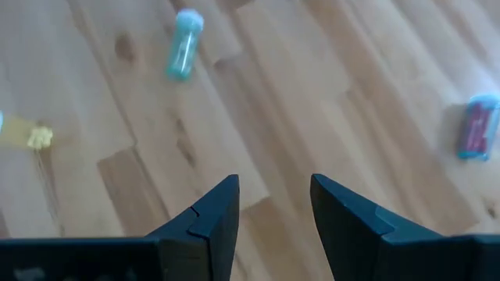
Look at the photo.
Depth aside, aligning with the pale green-tinted medicine bottle at (x=190, y=22) needs a move of 7 cm left and 8 cm up.
